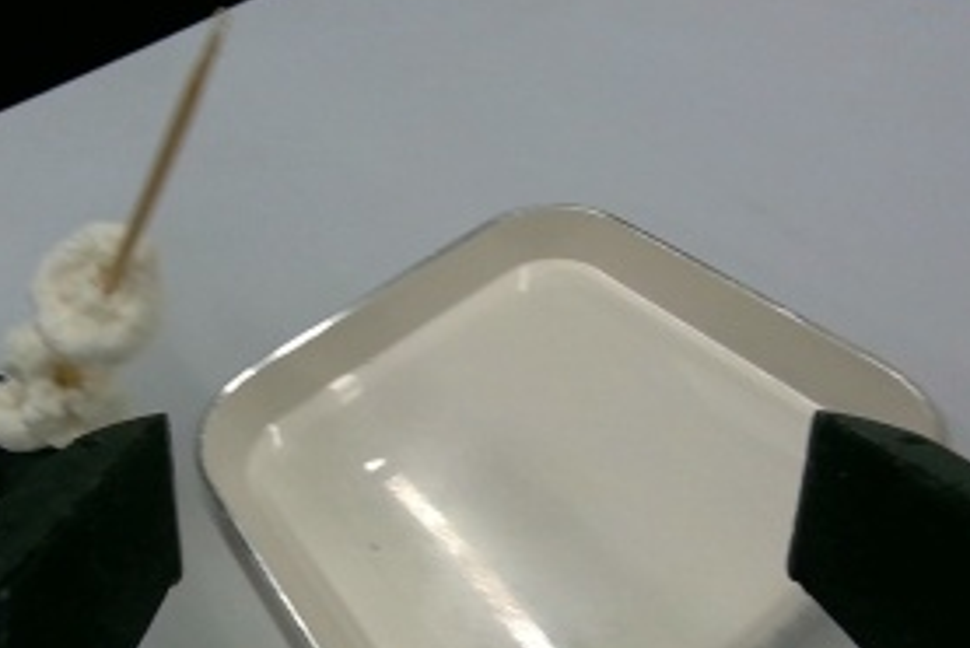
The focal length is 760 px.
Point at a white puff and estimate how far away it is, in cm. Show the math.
Location: (92, 320)
Endpoints: (33, 292), (155, 292)
Size in the image = 155 − 33 = 122 px
Real size ≈ 2.3 cm
Distance from the camera = focal length × real size / size in the image = 760 × 2.3 / 122 = 14.3 cm
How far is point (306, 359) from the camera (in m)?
0.236
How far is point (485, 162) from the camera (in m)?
0.313
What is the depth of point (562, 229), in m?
0.253
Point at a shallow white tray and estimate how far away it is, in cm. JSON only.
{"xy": [502, 460], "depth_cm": 20.9}
